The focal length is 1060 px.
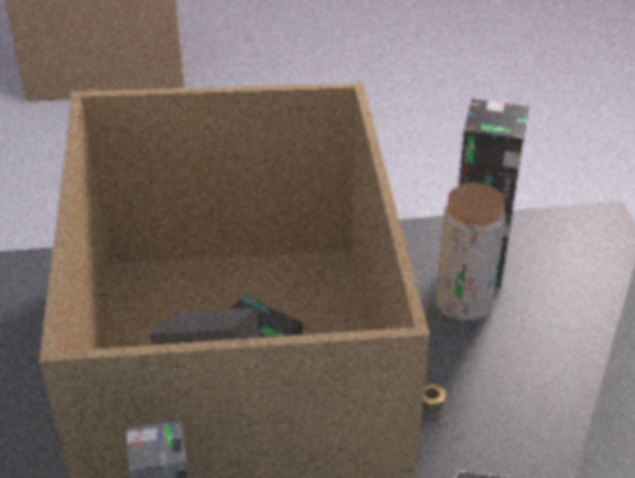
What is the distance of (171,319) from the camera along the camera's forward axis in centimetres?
100.1

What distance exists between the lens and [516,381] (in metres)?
1.110

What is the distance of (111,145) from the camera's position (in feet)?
3.829

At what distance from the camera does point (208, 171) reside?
1.198 m

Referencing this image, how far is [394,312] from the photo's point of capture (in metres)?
0.962

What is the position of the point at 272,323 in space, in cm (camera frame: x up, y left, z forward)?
(-9.0, 4.8, 114.2)

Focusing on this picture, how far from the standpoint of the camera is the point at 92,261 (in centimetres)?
110.7

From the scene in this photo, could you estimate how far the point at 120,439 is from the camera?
34.64 inches

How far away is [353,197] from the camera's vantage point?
1233 millimetres

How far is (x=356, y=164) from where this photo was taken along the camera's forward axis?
3.866 feet
